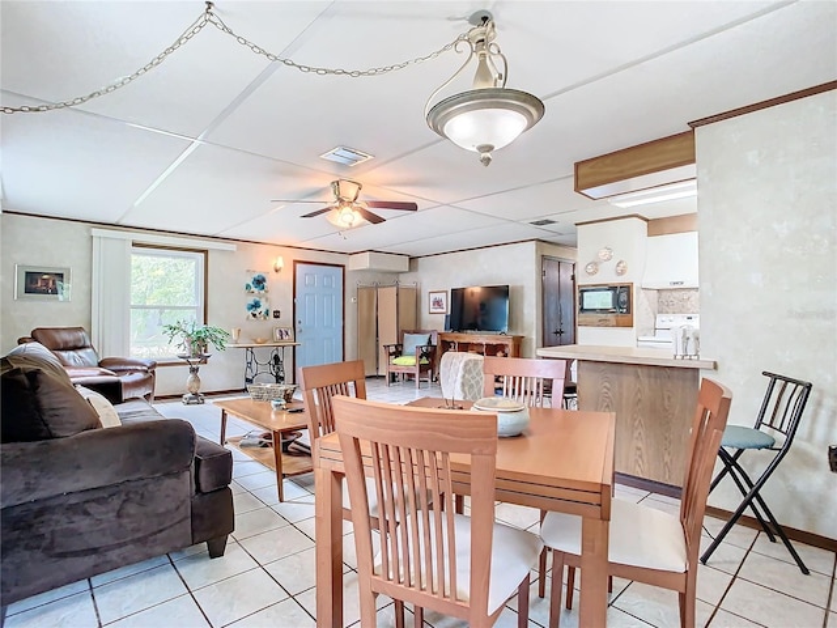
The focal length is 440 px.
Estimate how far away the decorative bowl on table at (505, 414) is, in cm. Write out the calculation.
Endpoints: (472, 408), (528, 408)
Physical size ≈ 20.5 cm
Size in pixels = 528 - 472 = 56 px
Distance = focal length · physical size / size in pixels = 440 · 20.5 / 56 = 161.1 cm
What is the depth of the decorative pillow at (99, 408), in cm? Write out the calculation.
Endpoints: (79, 385), (108, 428)
Physical size ≈ 26.7 cm
Size in pixels = √((108 - 79)² + (428 - 385)²) = 52 px
Distance = focal length · physical size / size in pixels = 440 · 26.7 / 52 = 225.9 cm
